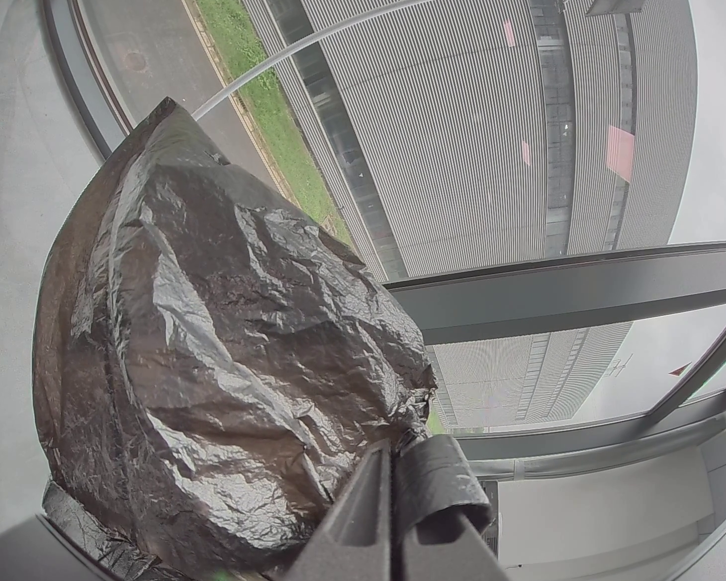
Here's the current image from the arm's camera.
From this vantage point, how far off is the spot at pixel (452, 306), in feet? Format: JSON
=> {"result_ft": 1.9}
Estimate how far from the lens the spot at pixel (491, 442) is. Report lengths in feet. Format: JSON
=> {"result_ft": 5.2}
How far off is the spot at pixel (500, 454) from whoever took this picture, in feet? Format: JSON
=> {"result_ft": 5.0}
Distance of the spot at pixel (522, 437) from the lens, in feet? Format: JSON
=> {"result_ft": 5.0}
